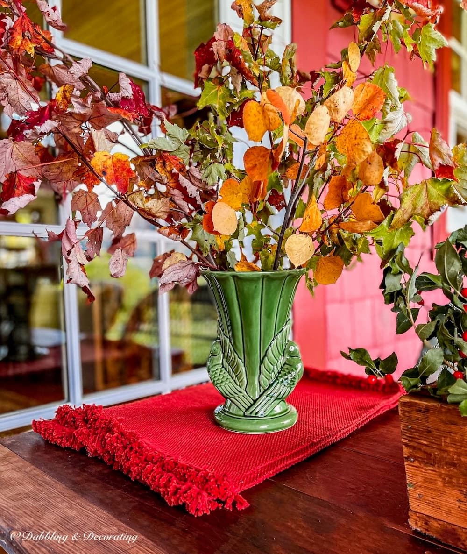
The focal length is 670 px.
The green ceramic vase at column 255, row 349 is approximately 0.125 meters in width.
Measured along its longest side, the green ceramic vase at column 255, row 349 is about 0.229 meters.
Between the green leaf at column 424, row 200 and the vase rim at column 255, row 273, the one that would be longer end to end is the vase rim.
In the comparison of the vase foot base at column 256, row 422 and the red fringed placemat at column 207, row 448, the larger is the red fringed placemat.
